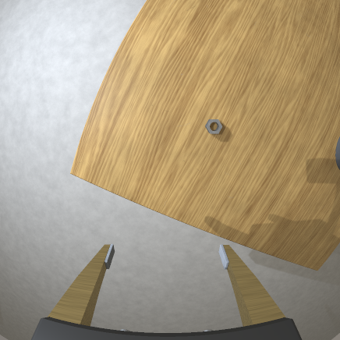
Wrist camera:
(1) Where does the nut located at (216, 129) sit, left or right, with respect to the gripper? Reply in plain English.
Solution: From the hand's current position, the nut located at (216, 129) is to the right.
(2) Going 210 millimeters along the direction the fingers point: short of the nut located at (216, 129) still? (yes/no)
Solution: no
